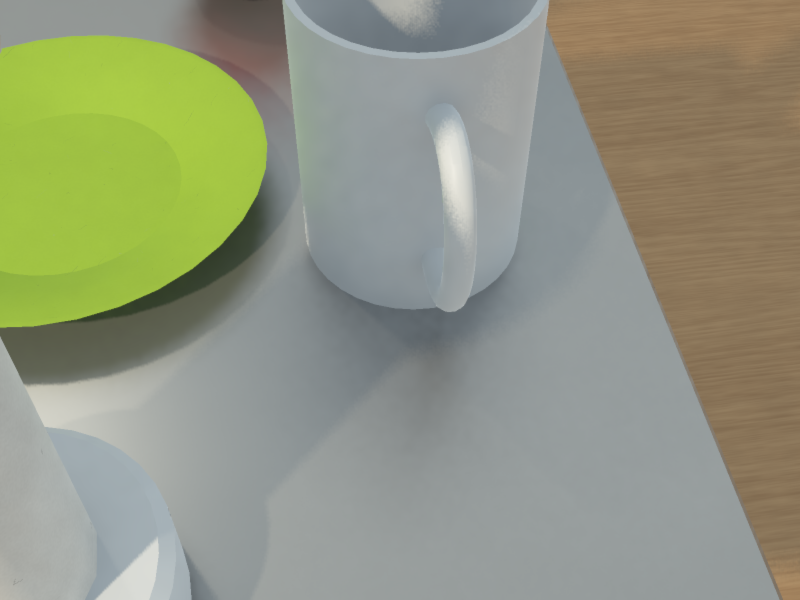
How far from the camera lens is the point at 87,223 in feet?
1.303

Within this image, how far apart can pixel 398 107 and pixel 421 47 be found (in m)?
0.089

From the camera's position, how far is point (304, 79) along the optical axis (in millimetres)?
317

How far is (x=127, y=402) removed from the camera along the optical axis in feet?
1.140

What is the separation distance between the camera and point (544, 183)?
41.8 centimetres

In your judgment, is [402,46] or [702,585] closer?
[702,585]

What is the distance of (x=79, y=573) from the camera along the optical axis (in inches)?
10.19

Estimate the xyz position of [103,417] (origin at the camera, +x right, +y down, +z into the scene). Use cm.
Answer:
(-10.1, 4.0, 34.4)

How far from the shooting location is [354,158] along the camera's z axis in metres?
0.323

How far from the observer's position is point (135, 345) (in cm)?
36.3

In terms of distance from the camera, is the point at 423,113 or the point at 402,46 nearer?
the point at 423,113

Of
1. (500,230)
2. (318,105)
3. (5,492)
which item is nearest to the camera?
(5,492)

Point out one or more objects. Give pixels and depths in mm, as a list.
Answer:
- mug [391, 147]: 314 mm

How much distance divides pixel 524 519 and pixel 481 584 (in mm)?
26

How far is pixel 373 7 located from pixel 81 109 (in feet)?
0.498

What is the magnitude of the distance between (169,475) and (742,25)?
59.01 inches

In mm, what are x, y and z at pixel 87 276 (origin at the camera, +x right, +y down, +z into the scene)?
(-116, -9, 374)

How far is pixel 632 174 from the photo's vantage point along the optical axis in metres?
1.378
